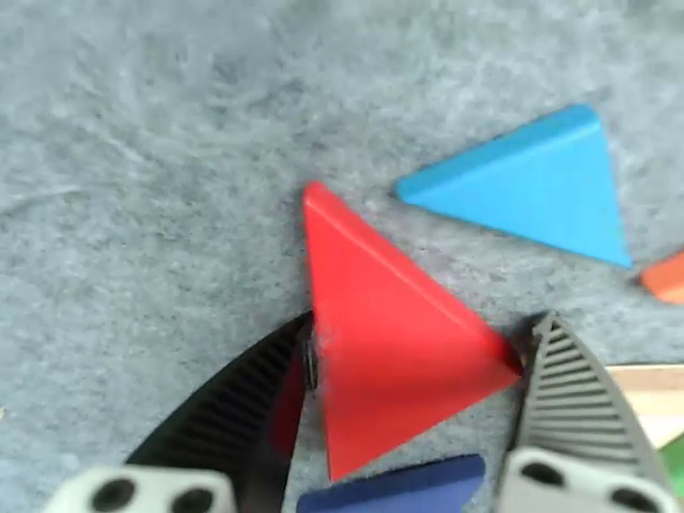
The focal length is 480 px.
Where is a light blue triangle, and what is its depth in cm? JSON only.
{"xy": [534, 192], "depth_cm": 8.3}
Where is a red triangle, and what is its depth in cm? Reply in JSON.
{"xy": [390, 322], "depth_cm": 10.5}
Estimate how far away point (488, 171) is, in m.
0.082
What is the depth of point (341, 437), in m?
0.134
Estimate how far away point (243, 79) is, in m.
0.083
